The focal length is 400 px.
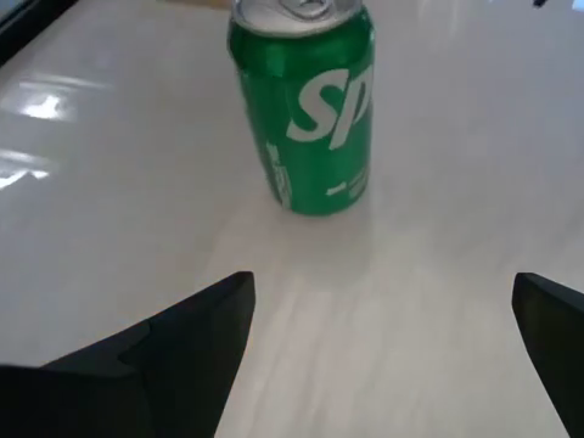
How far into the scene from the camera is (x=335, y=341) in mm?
205

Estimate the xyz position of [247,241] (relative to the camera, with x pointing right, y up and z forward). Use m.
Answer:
(-0.026, -0.014, 0.245)

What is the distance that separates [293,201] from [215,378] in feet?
0.510

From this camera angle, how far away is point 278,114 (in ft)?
0.582

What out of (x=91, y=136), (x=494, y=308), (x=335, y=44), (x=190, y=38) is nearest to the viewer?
(x=335, y=44)

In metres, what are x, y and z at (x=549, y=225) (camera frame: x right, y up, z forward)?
(0.152, -0.004, 0.217)

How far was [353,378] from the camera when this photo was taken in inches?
7.61

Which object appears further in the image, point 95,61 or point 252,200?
point 95,61

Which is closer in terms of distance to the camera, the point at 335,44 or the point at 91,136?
the point at 335,44

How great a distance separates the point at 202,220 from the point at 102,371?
0.203 m

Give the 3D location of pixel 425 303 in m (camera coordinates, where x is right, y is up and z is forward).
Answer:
(0.072, -0.046, 0.206)

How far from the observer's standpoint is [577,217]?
217 millimetres

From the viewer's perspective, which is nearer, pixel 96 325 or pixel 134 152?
pixel 96 325

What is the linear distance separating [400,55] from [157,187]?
215 millimetres

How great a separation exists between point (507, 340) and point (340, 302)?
8.9cm

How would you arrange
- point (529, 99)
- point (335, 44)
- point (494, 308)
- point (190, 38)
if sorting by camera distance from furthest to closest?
point (190, 38)
point (529, 99)
point (494, 308)
point (335, 44)

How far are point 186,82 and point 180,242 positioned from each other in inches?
5.99

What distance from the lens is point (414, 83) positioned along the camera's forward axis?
11.62 inches

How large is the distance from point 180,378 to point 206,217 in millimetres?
192

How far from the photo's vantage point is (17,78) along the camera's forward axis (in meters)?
0.372

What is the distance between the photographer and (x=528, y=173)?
238 millimetres

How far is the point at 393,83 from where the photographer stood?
0.298 m

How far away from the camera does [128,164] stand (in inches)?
11.61
